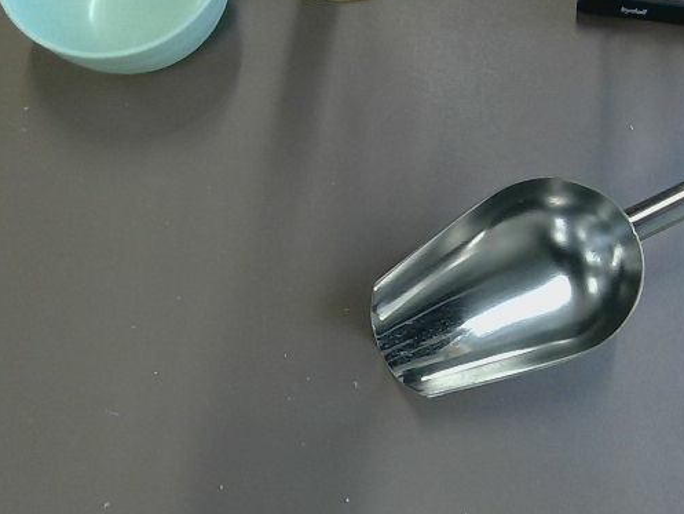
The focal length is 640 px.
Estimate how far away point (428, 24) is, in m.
0.400
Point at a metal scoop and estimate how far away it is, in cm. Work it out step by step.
Position in the image: (533, 277)
Opposite edges: (571, 182), (615, 331)
Span in pixels = sqrt((615 - 571)**2 + (331 - 182)**2) = 155 px
Actual span ~ 8.1 cm
Depth = focal length * actual span / span in pixels = 640 * 8.1 / 155 = 33.4 cm
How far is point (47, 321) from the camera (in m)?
0.371
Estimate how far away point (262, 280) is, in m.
0.372
